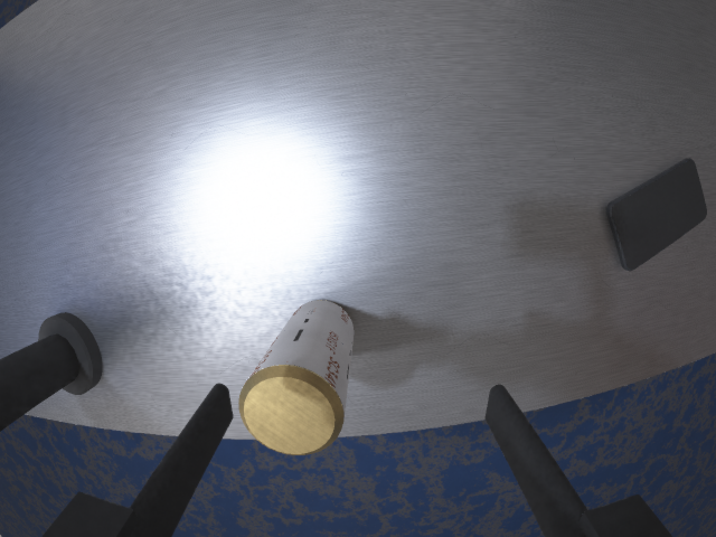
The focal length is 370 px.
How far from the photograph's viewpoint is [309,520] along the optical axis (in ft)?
4.57

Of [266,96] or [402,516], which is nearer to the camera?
[266,96]

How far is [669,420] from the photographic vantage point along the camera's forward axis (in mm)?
1278

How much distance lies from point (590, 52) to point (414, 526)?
1791 mm

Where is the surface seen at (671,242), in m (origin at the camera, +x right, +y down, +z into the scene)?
(0.307, -0.026, 0.266)

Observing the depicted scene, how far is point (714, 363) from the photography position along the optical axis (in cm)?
122.5

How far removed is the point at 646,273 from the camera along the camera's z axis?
11.01 inches

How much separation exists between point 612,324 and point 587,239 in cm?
9.0

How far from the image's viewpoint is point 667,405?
126.4cm

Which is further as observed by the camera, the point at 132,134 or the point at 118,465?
the point at 118,465

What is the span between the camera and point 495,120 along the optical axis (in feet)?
0.87

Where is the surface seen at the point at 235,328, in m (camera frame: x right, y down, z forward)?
(-0.105, 0.051, 0.298)

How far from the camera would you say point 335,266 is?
0.942 feet

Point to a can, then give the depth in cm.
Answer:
(301, 382), 16.0 cm

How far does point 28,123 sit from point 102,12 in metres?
0.15

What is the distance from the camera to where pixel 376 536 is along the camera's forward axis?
1399mm

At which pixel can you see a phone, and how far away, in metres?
(657, 214), 0.262 metres

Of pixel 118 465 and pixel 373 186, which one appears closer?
pixel 373 186

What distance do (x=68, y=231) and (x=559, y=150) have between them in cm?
46.8
